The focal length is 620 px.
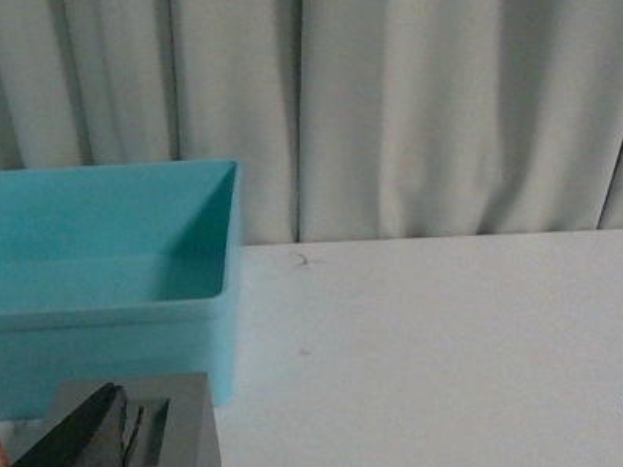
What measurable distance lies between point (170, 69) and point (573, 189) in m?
0.419

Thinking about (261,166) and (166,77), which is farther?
(261,166)

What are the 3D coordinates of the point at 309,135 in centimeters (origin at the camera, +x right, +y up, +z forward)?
(-0.2, 9.2, 58.6)

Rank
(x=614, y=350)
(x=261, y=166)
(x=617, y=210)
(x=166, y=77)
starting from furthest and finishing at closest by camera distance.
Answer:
(x=617, y=210) > (x=261, y=166) > (x=166, y=77) > (x=614, y=350)

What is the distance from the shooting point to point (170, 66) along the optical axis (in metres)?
0.560

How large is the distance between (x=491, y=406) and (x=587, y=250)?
0.261m

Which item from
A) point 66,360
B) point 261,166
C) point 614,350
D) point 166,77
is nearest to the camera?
point 66,360

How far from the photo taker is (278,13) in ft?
1.758

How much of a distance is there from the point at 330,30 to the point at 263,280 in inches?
9.28

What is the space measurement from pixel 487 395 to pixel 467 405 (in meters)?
0.019

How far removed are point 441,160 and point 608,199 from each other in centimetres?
19.3

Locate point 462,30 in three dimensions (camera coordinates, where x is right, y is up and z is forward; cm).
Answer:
(13.3, 17.9, 55.4)

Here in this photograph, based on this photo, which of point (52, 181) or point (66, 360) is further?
point (52, 181)

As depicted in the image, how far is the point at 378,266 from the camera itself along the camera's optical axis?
618 mm

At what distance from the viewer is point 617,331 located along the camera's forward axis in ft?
1.725

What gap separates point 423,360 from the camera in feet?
1.641

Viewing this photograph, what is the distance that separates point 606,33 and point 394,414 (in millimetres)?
381

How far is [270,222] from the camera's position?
64.6 cm

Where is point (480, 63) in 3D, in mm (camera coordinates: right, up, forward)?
(154, 155, 573)

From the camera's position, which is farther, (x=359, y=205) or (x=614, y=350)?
(x=359, y=205)

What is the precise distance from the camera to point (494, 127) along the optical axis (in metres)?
0.612

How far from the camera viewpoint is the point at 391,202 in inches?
25.18

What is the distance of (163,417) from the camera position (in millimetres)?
345
